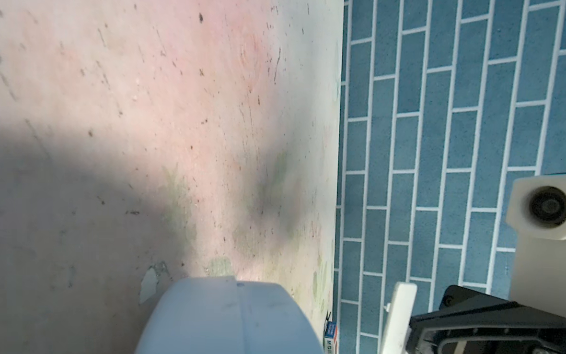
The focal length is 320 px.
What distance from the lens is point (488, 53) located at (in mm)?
607

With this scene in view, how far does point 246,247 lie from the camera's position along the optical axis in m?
0.195

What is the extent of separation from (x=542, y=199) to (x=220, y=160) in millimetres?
173

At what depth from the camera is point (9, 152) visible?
62mm

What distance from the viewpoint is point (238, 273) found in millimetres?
185

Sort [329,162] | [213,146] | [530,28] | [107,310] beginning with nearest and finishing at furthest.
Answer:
[107,310] → [213,146] → [329,162] → [530,28]

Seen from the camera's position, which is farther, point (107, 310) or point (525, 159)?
point (525, 159)

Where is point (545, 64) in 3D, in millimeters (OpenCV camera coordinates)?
(379, -147, 588)

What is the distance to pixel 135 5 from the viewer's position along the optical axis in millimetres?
104

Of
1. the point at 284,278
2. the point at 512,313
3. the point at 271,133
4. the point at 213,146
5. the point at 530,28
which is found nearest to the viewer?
the point at 213,146

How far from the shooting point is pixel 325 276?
1.699ft

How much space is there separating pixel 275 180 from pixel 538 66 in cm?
53.1

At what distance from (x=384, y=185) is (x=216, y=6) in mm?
555

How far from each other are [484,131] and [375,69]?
7.99 inches

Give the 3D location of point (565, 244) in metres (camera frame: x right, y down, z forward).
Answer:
(0.144, 0.035, 0.193)

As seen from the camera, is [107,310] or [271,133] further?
[271,133]

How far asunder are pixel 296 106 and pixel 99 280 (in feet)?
0.822

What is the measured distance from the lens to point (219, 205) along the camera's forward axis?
6.33 inches

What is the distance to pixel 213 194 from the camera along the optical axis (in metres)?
0.155

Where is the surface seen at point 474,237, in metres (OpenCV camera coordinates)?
(0.326, 0.106, 0.620)

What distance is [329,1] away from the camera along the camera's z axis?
0.465 metres

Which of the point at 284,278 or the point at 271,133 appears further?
the point at 284,278

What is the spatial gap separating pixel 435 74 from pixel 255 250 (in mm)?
534
